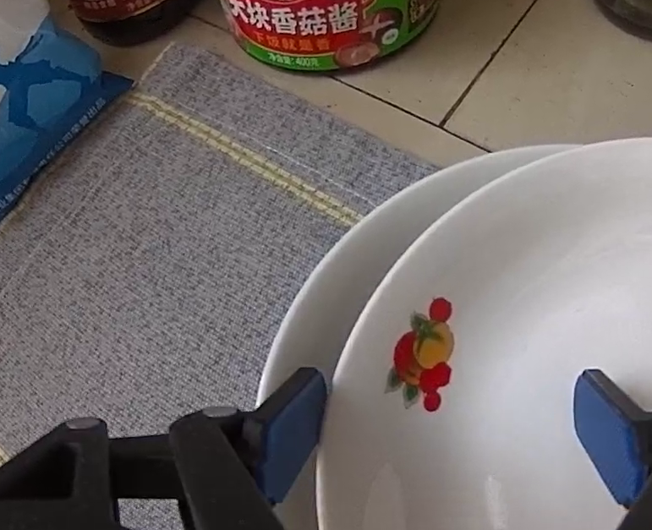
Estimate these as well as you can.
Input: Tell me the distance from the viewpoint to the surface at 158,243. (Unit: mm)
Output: 224 millimetres
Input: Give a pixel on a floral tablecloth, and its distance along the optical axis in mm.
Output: can't see any floral tablecloth
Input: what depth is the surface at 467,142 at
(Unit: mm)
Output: 226 millimetres
